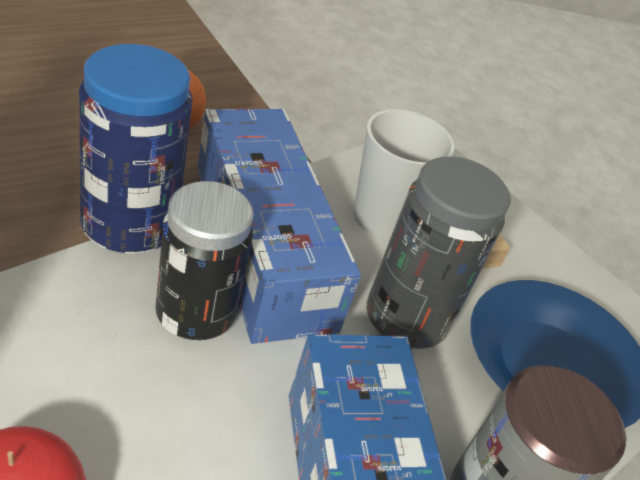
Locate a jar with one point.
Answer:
(203,259)

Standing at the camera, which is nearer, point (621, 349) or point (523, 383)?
point (523, 383)

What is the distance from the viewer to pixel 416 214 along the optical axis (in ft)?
1.703

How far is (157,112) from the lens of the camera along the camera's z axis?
20.34 inches

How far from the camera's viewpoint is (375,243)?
67.8cm

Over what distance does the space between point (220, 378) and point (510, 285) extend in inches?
10.40

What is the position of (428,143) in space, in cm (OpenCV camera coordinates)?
(9.7, -8.6, 67.4)

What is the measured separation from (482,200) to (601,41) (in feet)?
8.416

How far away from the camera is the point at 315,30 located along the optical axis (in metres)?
2.389

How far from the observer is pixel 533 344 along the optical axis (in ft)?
2.046

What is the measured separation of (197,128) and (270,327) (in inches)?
10.62

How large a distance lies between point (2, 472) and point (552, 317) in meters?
0.450

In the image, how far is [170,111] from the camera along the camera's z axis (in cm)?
52.4

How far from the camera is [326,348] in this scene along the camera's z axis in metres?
0.485

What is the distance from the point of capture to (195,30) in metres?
0.879

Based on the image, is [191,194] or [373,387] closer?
[373,387]

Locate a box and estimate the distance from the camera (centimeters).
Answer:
(287,226), 56.6 centimeters

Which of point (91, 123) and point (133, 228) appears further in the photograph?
point (133, 228)

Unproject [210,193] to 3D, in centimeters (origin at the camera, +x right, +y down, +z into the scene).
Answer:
(-7.5, -3.2, 51.2)
